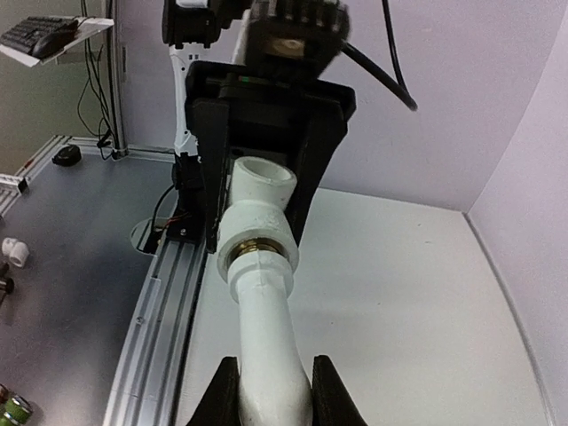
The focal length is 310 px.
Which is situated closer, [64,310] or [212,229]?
[212,229]

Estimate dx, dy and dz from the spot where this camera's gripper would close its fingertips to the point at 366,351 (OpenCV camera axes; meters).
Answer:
(0.148, 0.180, 0.372)

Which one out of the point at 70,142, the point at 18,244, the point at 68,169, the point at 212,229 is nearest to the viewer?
the point at 212,229

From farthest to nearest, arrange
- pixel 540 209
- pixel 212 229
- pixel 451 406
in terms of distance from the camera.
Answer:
pixel 540 209 → pixel 451 406 → pixel 212 229

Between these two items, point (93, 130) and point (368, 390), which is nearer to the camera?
point (368, 390)

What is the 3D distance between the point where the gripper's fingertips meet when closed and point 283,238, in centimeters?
5.5

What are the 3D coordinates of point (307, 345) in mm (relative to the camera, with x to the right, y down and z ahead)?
(48, 213, 462)

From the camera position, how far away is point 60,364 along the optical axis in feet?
1.12

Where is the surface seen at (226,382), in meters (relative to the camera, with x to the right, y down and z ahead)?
(-0.014, 0.047, 0.075)

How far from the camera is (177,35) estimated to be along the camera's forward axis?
15.94 inches

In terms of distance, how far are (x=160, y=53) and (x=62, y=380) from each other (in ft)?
2.20

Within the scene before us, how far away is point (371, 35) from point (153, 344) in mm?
714

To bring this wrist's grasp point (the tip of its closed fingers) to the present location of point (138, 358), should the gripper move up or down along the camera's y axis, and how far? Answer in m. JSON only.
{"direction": "down", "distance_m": 0.162}

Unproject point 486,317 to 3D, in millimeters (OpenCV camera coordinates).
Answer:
(465, 230, 545)

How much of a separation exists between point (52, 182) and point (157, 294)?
449 millimetres

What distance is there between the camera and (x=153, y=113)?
700 mm

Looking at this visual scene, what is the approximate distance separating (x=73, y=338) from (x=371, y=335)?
0.50 meters

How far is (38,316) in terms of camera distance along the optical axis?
38.5cm

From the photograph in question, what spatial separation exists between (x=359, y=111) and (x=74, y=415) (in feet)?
2.62

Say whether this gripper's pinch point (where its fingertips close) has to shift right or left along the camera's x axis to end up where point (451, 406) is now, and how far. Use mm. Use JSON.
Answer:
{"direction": "right", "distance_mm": 294}

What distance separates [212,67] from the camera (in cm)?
15.8

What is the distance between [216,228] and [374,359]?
43.0 cm

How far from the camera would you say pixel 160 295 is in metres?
0.47

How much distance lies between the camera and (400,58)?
589 mm

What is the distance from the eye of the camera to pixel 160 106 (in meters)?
0.69

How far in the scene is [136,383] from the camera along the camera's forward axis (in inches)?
14.02
